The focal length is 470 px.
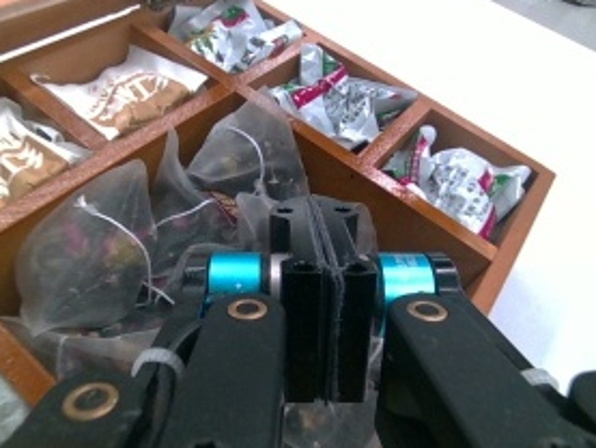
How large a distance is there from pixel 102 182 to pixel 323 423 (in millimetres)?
101

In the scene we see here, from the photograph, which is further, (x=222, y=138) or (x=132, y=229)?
(x=222, y=138)

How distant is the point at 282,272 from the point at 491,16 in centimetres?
46.0

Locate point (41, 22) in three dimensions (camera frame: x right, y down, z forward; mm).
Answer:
(-101, -79, 178)

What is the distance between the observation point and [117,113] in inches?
6.81

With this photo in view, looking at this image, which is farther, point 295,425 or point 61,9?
point 61,9

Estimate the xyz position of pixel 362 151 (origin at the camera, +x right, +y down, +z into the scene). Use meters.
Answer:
(0.025, -0.028, 0.187)

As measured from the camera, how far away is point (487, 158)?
0.213m

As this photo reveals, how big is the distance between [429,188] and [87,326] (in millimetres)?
138

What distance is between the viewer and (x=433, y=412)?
0.201 feet

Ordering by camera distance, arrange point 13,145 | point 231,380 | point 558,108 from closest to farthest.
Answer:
1. point 231,380
2. point 13,145
3. point 558,108

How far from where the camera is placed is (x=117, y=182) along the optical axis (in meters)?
0.151

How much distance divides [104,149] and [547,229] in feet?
0.758

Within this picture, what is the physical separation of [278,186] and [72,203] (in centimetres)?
7.1

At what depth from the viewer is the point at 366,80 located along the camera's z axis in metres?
0.225

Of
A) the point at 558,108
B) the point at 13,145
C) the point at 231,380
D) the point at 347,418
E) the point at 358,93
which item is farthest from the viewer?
the point at 558,108

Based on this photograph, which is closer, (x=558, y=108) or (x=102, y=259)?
(x=102, y=259)

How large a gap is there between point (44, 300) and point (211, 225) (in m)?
0.056

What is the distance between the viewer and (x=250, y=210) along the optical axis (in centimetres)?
15.2

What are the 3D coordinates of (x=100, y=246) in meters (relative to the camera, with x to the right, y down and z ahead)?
(-0.060, 0.007, 0.137)

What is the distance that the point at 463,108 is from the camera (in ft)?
1.051

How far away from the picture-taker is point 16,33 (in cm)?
17.1

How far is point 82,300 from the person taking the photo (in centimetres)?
12.7
